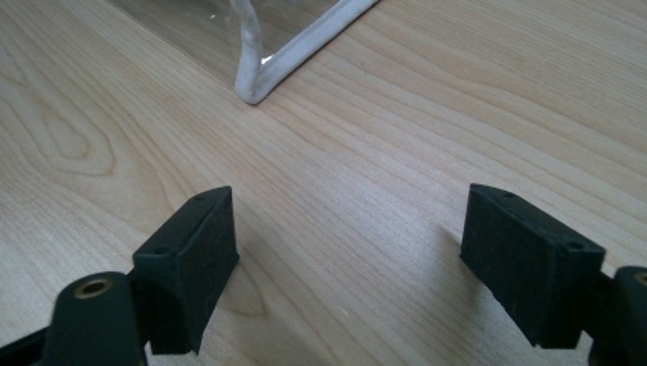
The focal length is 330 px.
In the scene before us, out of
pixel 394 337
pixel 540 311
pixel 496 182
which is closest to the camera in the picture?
pixel 540 311

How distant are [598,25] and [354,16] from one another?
121 millimetres

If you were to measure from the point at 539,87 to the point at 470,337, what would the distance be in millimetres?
113

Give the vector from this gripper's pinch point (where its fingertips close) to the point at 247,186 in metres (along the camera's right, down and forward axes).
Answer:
(-0.037, -0.005, 0.011)

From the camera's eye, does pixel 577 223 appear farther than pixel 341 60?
No

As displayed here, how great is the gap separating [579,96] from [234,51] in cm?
15.5

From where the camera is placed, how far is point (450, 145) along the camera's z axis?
0.131 m

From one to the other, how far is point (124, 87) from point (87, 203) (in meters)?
0.057

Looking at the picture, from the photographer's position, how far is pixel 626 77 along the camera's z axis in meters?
0.147

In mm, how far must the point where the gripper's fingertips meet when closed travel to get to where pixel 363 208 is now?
9

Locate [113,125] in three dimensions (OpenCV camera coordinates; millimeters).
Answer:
(-87, -24, 137)

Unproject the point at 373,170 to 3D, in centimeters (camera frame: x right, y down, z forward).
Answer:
(1.9, -0.5, 12.6)

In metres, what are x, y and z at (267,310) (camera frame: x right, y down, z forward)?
(-0.017, 0.040, 0.102)

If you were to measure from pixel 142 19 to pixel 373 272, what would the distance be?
16.8 cm

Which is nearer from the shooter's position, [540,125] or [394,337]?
[394,337]

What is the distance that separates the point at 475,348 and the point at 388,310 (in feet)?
0.089

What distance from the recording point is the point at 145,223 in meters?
0.116

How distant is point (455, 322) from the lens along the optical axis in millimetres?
101

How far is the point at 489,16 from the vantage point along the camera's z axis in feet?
0.550

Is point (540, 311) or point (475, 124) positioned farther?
point (475, 124)

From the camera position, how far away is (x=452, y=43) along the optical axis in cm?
15.9

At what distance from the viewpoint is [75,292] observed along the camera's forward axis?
0.055 meters

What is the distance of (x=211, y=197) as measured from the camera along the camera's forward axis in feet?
0.265

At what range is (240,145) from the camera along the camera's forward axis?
13.2 cm

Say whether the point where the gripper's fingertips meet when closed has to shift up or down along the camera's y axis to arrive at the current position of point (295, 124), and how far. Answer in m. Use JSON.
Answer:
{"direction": "up", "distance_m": 0.031}

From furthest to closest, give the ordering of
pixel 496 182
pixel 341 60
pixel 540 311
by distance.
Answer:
pixel 341 60, pixel 496 182, pixel 540 311

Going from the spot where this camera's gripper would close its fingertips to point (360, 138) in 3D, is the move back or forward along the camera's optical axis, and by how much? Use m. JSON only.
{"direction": "forward", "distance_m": 0.021}
